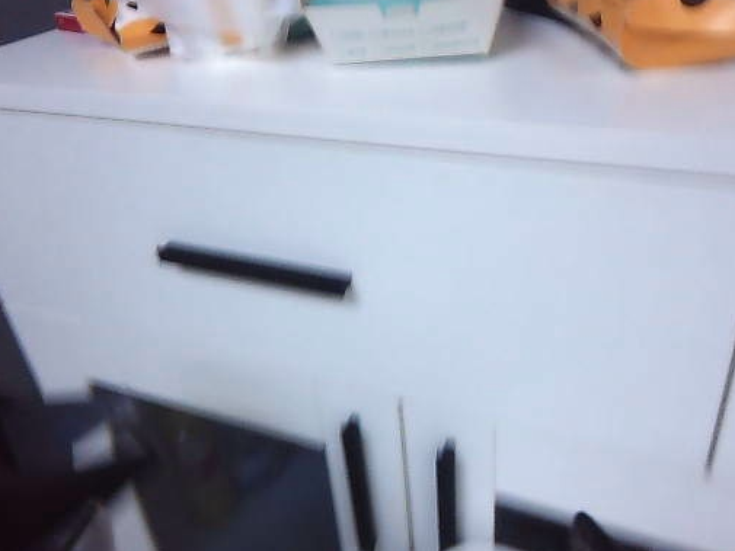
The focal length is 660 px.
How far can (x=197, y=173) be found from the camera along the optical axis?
1.435ft

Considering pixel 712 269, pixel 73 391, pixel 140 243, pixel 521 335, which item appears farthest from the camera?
pixel 73 391

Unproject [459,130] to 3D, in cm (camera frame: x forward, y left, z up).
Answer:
(34.1, -4.8, 7.6)

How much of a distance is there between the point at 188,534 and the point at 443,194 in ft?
1.75

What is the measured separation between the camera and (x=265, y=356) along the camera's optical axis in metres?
0.51

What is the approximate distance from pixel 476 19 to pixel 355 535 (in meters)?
0.43

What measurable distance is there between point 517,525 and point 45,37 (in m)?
0.56

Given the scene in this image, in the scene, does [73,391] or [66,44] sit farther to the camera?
[73,391]

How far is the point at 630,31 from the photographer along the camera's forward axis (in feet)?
1.17

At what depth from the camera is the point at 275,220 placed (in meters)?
0.43

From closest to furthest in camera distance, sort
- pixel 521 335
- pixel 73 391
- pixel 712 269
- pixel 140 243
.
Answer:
pixel 712 269 < pixel 521 335 < pixel 140 243 < pixel 73 391

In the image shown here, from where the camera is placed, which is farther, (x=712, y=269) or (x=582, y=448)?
(x=582, y=448)

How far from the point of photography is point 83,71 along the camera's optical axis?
0.48 m

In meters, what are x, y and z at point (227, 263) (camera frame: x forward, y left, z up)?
(0.453, 0.094, 0.008)

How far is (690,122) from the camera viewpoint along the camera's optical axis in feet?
1.01

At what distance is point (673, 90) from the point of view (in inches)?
13.67

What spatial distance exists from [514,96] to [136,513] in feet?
2.06

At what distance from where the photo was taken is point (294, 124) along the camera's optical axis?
1.260 ft

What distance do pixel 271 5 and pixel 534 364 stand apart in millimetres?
293

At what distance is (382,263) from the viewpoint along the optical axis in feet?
1.34

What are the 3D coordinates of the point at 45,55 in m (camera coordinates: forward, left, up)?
(0.534, 0.253, 0.173)

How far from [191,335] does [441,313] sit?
22.3cm

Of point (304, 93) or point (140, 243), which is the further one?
point (140, 243)
